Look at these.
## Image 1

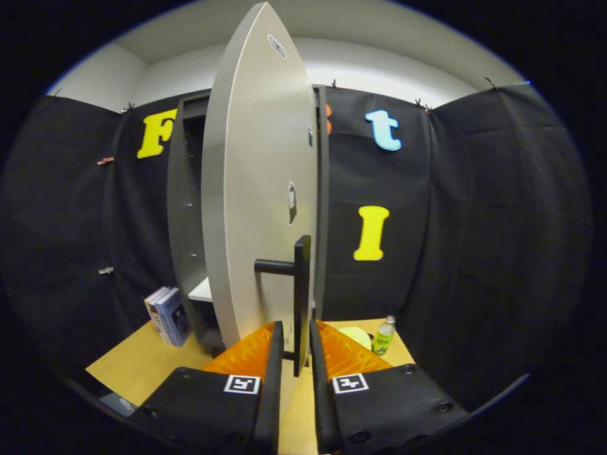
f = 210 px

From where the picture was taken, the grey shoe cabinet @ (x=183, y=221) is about four hundred ninety millimetres away.
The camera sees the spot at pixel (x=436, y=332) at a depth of seven hundred sixty-six millimetres.
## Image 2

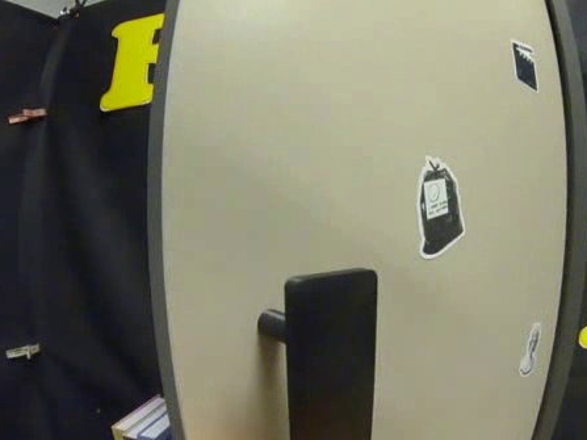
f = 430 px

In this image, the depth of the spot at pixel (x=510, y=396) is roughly two hundred seventy-one millimetres.
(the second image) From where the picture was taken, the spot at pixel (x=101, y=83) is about nine hundred eighty-six millimetres away.
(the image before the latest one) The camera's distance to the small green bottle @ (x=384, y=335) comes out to five hundred sixty-seven millimetres.
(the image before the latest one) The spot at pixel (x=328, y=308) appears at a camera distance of one thousand thirty-five millimetres.
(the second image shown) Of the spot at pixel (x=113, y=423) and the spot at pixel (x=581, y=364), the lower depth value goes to the spot at pixel (x=581, y=364).
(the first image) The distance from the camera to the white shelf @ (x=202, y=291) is five hundred ten millimetres.
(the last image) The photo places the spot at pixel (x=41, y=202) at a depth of nine hundred eighty millimetres.
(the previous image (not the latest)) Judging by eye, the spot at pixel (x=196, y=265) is five hundred fifty-four millimetres from the camera.
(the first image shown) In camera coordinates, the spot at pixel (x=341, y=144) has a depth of eight hundred eighty-one millimetres.
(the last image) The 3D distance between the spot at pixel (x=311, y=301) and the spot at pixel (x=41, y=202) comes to one thousand ninety-eight millimetres.
